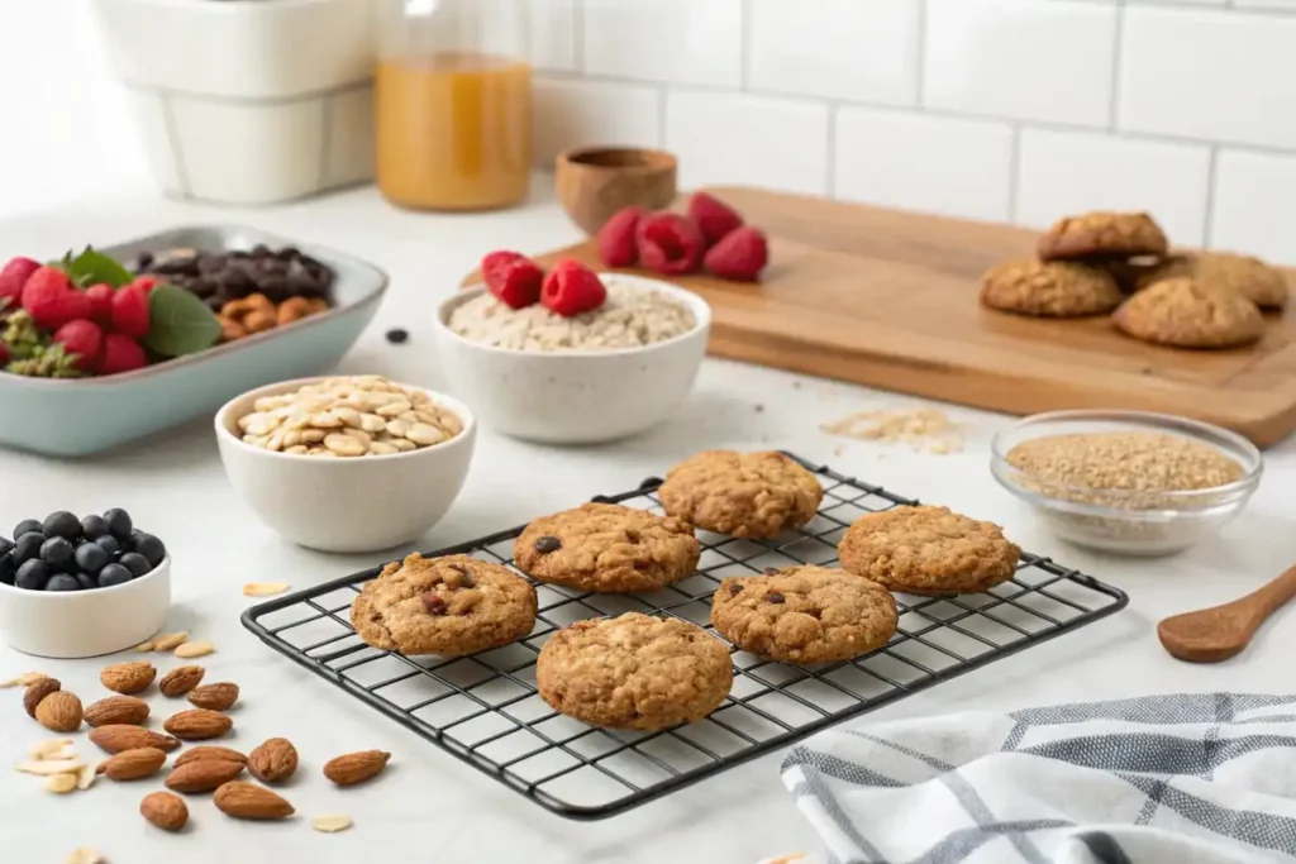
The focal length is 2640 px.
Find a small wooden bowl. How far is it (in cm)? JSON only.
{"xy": [613, 181], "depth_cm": 137.5}
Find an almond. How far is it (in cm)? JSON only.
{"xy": [129, 739], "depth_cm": 83.7}
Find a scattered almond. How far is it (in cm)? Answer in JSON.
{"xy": [251, 802], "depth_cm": 80.1}
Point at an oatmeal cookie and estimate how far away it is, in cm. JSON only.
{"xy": [634, 671], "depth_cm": 83.3}
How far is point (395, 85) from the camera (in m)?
1.470
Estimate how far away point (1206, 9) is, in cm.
130.4
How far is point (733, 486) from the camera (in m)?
0.980
